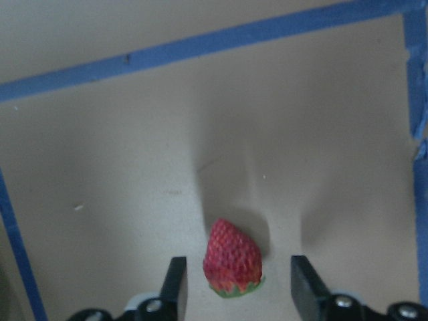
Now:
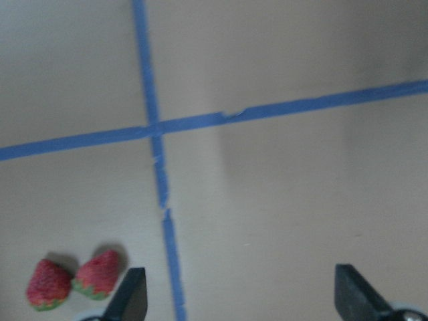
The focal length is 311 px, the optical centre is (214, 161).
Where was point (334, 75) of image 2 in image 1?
out of view
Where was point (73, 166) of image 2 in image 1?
[267, 74]
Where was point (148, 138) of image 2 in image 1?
[398, 15]
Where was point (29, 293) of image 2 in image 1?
[214, 271]
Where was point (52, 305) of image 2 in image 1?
[244, 291]
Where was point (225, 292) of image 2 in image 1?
out of view
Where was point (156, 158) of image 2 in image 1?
[414, 49]
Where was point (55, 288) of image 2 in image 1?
[250, 266]
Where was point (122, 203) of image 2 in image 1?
[345, 132]
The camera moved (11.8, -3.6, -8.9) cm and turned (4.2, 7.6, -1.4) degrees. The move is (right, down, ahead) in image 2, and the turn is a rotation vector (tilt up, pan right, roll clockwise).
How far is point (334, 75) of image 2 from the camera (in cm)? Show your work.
In image 1: out of view, so can't triangulate
Estimated depth ≈ 23.5 cm
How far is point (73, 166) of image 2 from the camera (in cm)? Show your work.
In image 1: (267, 74)
Lens distortion: small
Corrected for the turn = (267, 74) rotated by (-4.2, -7.6, 1.4) degrees = (226, 100)
Shift in x = 226 - 73 = 153 px
Pixels from centre = 226 - 214 = 12 px
Depth = (focal length * move right - pixels from centre * move ahead) / shift = (311 * 11.8 - 12 * (-8.9)) / 153 = (3669.8 - (-106.8)) / 153 = 3776.6 / 153 = 24.7 cm
